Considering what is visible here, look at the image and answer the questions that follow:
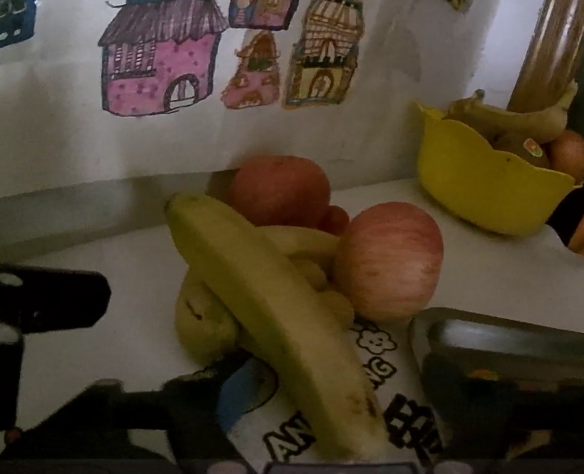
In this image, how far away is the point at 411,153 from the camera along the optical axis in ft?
1.55

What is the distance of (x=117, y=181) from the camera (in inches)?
8.94

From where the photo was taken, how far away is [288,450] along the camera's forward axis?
13.9cm

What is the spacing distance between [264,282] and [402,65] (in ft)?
1.07

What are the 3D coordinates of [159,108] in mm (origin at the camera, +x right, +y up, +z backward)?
(-83, 79, -220)

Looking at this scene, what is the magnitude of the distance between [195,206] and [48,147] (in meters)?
0.10

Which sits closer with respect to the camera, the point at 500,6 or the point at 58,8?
the point at 58,8

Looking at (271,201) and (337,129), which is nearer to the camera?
(271,201)

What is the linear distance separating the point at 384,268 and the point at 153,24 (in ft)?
0.62

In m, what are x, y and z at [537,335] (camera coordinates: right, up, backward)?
(0.171, -0.068, -0.225)

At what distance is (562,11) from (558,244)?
1.096 ft

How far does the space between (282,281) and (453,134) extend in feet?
0.91

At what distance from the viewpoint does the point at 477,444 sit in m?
0.06

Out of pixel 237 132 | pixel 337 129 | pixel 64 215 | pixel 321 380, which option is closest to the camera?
pixel 321 380

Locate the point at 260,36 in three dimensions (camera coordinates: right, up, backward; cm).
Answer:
(-2.5, 13.7, -23.8)

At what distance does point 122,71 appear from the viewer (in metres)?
0.19

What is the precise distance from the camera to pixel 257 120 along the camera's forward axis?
0.28 m

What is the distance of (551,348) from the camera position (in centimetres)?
22.5

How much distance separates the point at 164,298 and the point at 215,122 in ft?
0.40

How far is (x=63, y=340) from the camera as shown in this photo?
157 millimetres

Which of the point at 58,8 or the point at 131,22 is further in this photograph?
the point at 131,22

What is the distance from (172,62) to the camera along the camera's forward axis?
8.27 inches

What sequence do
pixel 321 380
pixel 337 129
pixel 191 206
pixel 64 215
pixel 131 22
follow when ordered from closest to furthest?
pixel 321 380 < pixel 191 206 < pixel 131 22 < pixel 64 215 < pixel 337 129
